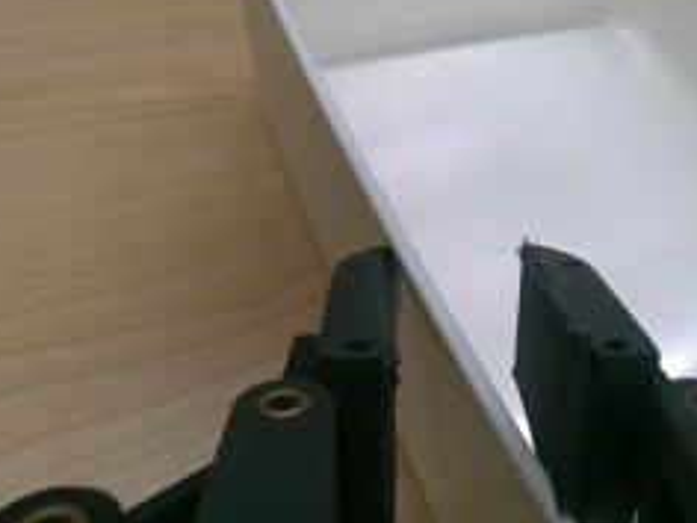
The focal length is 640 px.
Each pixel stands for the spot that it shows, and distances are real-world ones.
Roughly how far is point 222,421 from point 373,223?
0.317 feet

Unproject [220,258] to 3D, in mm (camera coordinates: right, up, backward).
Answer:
(-41, 1, -213)

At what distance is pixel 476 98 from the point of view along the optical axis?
0.259 metres

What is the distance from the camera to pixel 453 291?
0.677ft

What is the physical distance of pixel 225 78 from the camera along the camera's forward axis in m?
0.265

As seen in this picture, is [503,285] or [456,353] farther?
[503,285]

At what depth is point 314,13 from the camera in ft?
0.819

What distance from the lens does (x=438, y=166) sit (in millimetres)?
237

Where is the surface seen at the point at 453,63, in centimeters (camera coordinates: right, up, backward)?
(4.5, 8.4, -27.1)

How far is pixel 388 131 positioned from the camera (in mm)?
247

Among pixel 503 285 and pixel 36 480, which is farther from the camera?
pixel 503 285

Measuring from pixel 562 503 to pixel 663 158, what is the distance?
21.0 centimetres

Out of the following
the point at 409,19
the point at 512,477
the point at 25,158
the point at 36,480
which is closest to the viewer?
the point at 512,477

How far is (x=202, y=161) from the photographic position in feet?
0.779

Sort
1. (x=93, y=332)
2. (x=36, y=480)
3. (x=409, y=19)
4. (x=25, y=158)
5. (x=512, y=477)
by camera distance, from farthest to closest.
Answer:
(x=409, y=19)
(x=25, y=158)
(x=93, y=332)
(x=36, y=480)
(x=512, y=477)

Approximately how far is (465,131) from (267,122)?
0.251 ft

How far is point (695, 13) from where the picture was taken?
0.252 m

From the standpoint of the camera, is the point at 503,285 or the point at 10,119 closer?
the point at 503,285

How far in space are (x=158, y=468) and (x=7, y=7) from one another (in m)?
0.218

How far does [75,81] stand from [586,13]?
226mm

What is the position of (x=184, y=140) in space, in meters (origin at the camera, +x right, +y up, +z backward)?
(-0.060, 0.045, -0.243)

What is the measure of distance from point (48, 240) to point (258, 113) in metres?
0.089

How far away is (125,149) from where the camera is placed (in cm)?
23.9
